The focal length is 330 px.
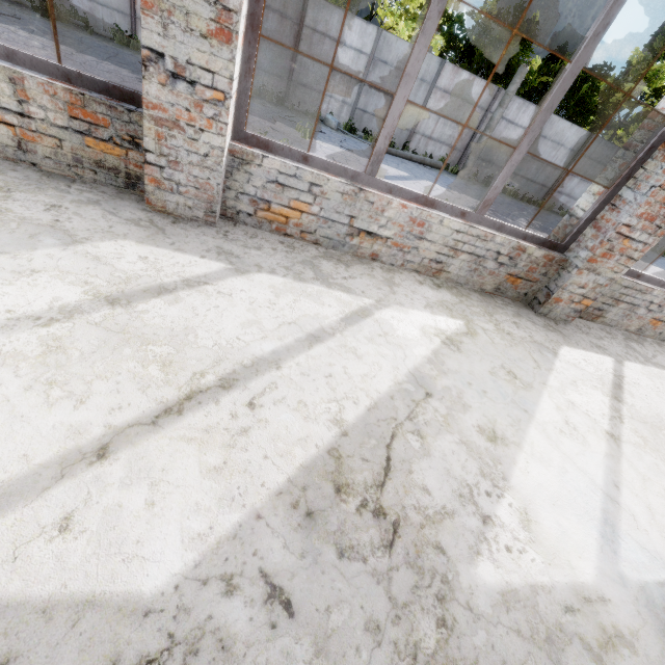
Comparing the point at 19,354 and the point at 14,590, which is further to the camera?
the point at 19,354

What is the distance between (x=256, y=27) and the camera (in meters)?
2.44

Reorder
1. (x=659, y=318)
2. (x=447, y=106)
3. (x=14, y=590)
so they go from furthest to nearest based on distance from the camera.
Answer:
1. (x=447, y=106)
2. (x=659, y=318)
3. (x=14, y=590)

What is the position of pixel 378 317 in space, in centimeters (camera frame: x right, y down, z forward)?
(41, -13, 296)

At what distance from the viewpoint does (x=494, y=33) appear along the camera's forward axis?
6969 centimetres

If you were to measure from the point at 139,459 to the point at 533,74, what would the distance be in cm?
2492

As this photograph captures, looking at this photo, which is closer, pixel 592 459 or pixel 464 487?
pixel 464 487

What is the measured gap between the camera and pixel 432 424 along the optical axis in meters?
2.25

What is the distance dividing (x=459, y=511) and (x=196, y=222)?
3.06 m

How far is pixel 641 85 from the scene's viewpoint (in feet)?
60.8

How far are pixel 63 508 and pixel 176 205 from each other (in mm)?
2491

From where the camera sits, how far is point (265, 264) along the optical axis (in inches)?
117

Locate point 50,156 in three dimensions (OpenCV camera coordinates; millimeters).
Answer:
(-2373, -1481, 2797)

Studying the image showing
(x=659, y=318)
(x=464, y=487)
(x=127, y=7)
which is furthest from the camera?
(x=127, y=7)

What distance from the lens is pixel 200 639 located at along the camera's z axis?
3.77 ft

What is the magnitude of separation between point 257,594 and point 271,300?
1846mm

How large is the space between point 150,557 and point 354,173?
3.19m

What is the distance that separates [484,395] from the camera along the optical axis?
8.75 feet

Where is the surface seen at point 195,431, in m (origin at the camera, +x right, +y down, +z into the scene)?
(-0.69, 0.50, 1.67)

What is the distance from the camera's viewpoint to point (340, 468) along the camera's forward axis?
5.87 feet

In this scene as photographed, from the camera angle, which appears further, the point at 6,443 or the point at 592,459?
the point at 592,459

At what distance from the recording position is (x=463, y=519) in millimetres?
1819

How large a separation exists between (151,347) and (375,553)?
63.6 inches
